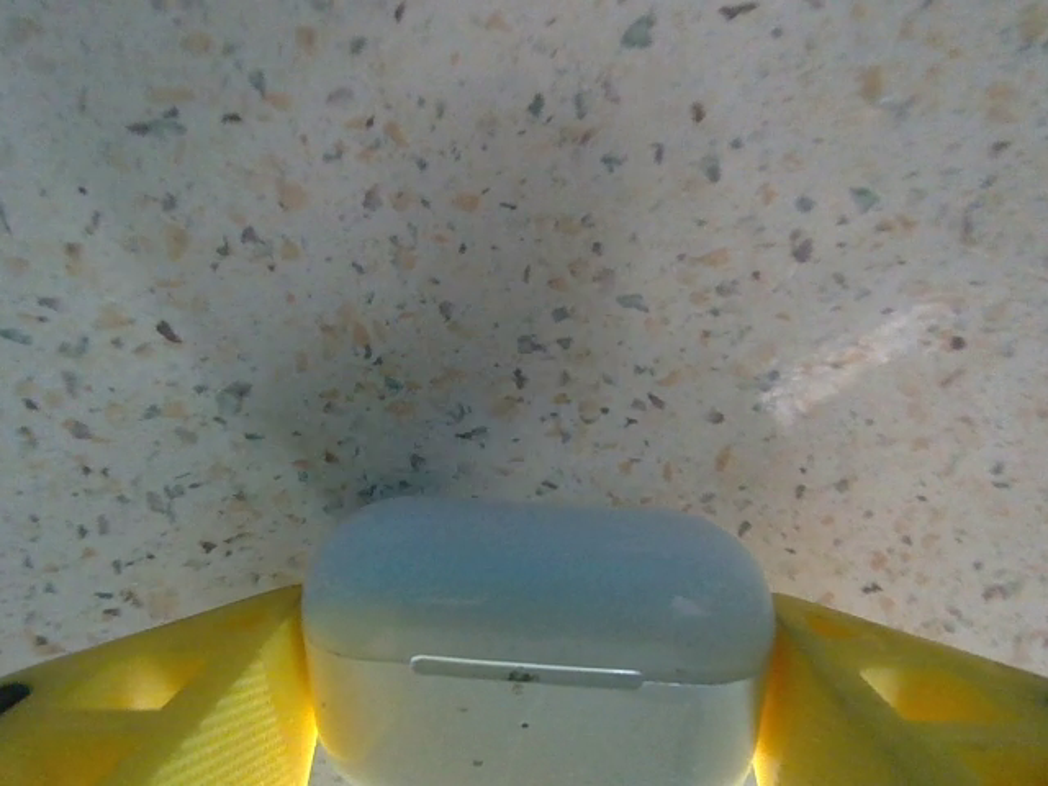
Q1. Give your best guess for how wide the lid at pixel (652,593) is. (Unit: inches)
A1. 0.7 in

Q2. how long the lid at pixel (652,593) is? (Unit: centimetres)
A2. 5.4 cm

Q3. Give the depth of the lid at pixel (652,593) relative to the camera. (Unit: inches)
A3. 2.8 in

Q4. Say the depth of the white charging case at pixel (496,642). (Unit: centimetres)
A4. 7.0 cm

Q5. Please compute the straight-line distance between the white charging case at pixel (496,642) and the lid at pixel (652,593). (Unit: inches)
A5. 0.7 in

